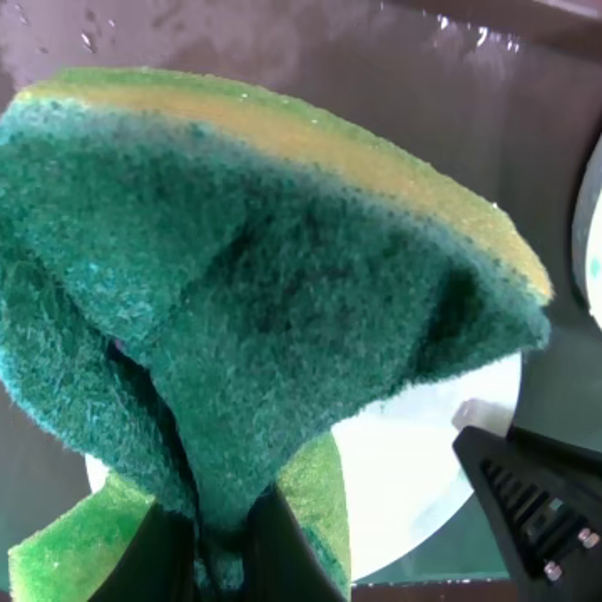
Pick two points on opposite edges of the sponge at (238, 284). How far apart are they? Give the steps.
True size ≈ 5.4 cm
Opposite edges: (120, 472), (341, 121)
Size in the image = √((341 - 120)² + (472 - 121)²) = 415 px
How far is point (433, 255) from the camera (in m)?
0.062
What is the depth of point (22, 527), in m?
0.232
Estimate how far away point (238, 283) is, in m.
0.065
